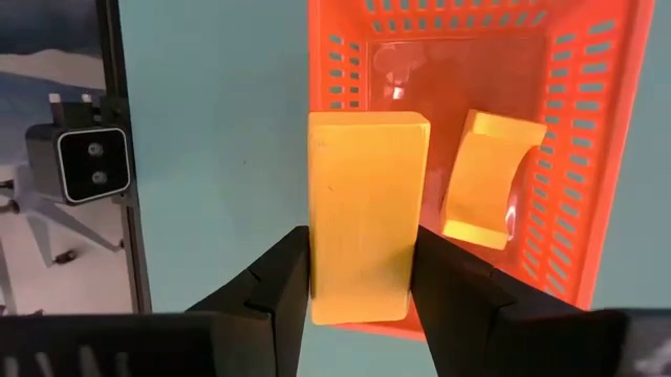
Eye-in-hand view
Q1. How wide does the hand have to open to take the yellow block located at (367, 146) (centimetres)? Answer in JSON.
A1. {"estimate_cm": 2.8}

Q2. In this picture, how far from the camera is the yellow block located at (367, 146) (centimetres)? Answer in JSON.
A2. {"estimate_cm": 8.1}

